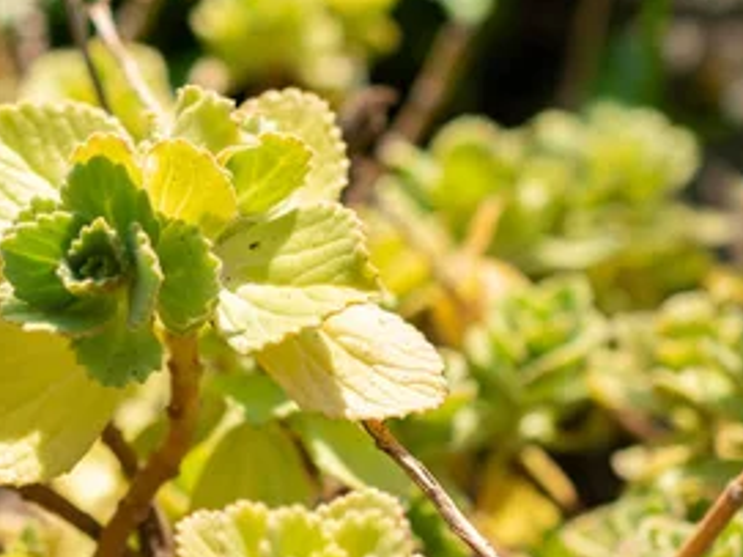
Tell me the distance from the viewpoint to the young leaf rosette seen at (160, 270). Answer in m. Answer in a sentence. That's 0.356 meters.
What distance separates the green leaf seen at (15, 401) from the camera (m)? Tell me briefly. 0.372 meters from the camera.
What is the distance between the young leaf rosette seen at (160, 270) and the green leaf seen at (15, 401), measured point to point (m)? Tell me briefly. Best guess: 0.032 meters.
